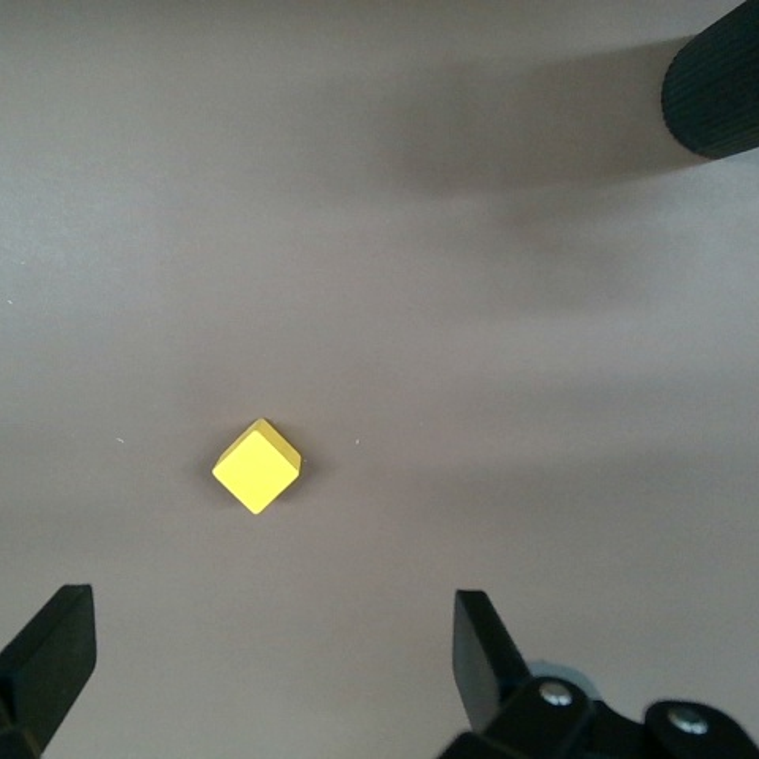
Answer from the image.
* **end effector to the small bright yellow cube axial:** 29.5 cm
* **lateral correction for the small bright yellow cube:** left
